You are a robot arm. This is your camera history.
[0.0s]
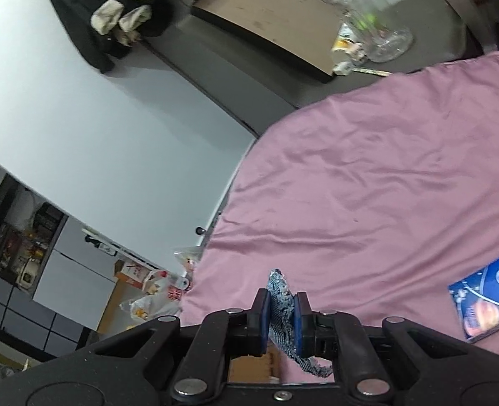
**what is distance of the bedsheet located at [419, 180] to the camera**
31.5 centimeters

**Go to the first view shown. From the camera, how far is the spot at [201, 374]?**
6.0 centimeters

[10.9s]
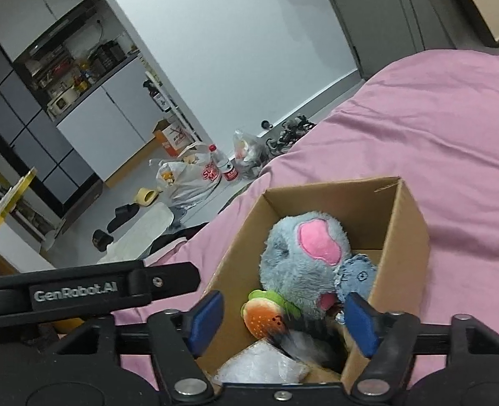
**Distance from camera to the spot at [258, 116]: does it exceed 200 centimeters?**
no

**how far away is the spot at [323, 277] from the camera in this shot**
24.3 centimeters

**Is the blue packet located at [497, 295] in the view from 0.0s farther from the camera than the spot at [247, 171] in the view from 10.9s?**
no

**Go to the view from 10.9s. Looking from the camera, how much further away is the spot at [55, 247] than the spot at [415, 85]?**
184.3 centimeters

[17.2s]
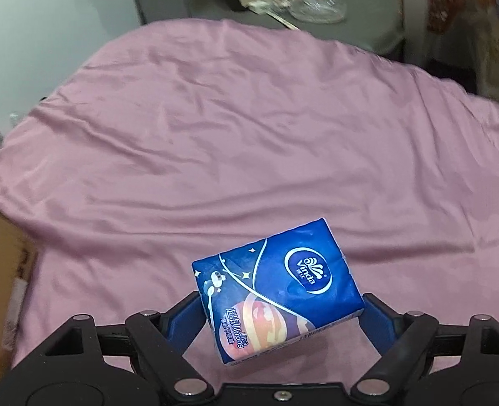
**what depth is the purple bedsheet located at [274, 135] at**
29.9 centimeters

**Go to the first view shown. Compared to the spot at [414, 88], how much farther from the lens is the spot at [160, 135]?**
110.2 centimeters

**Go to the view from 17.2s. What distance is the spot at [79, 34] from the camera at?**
113.7 centimeters

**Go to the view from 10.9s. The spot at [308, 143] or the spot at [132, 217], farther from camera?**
the spot at [132, 217]

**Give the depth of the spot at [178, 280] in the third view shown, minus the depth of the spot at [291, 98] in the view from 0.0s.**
-50.6 centimeters

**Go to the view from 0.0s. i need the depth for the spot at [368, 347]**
6.9 centimeters

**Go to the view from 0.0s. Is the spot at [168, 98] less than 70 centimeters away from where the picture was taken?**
no

